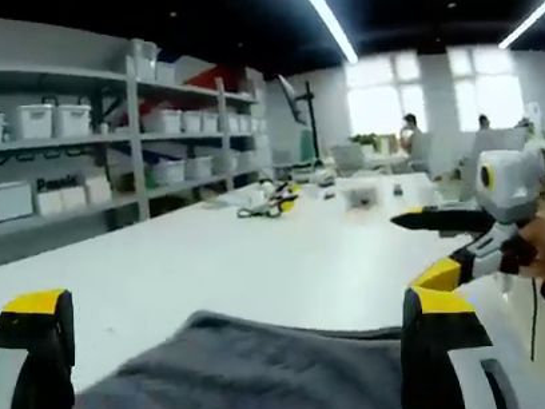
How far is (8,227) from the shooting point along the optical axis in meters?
1.28

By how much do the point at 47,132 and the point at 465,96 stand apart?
6.89 m

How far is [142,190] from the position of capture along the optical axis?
235.3 cm

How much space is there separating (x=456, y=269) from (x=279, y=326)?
25.5cm

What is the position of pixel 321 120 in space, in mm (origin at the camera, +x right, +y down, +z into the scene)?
(1124, -1838, 6111)

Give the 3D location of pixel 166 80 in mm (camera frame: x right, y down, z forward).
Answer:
(-1127, -1321, 2687)

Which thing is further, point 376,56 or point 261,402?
point 376,56

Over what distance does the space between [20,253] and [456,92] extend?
24.348ft

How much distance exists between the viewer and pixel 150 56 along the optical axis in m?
2.42

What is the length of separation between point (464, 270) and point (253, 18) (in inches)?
159.75

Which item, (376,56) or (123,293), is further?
(376,56)

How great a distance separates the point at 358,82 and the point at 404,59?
1.21 m

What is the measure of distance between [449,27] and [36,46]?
6.36 meters

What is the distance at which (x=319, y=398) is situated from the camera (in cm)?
23.9

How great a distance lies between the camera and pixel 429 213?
12.30 inches

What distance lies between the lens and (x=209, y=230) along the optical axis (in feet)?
3.14

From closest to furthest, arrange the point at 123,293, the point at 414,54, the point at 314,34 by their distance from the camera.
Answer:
the point at 123,293 < the point at 314,34 < the point at 414,54

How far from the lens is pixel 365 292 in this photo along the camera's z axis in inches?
18.33

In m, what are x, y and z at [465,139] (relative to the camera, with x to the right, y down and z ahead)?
(4.228, -1.212, 4.974)

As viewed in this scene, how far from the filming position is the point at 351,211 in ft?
3.28

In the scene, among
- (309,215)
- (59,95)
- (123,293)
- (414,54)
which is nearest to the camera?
(123,293)

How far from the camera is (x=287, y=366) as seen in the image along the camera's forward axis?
0.30 m

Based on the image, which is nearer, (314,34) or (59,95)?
(59,95)
